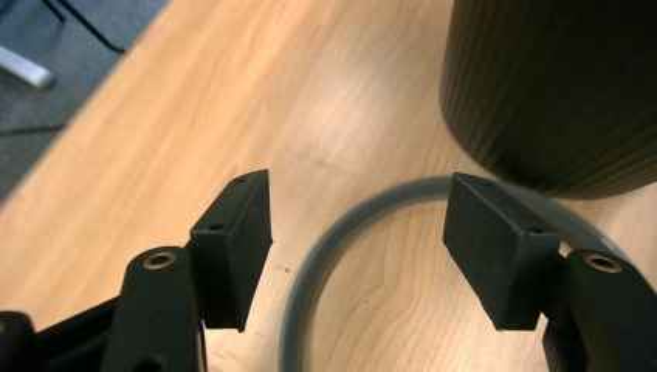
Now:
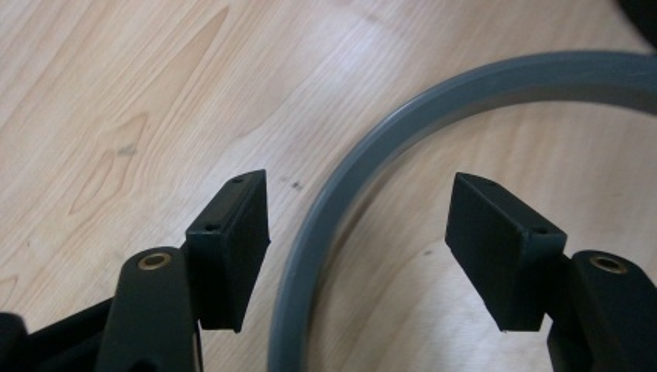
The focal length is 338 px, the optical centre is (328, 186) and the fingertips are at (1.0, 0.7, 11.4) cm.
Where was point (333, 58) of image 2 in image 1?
[301, 190]
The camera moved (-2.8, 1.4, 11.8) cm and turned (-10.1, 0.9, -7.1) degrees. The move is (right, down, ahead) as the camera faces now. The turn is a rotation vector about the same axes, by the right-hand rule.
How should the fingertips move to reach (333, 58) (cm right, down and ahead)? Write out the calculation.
Match in image 1: (301, 190)
Lens distortion: small
With the camera's turn undone = (301, 190) rotated by (10.1, -0.9, 7.1) degrees = (299, 126)
Parallax in y = 126 - 58 = 68 px
Pixels from centre = 126 - 186 = -60 px
Depth = (focal length · move down - pixels from centre · move ahead) / parallax = (338 · 1.4 - (-60) · 11.8) / 68 = (473.2 - (-708)) / 68 = 1181.2 / 68 = 17.4 cm
Right of the camera = (x - centre x) · depth / focal length = (333 - 328) · 17.4 / 338 = 0.3 cm
Down from the camera = (y - centre y) · depth / focal length = (58 - 186) · 17.4 / 338 = -6.6 cm
From the fingertips = (right, down, depth) - fingertips = (0.3, -6.6, 17.4) - (1.0, 0.7, 11.4) = (-0.7, -7.3, 6.0) cm
Between the fingers? no
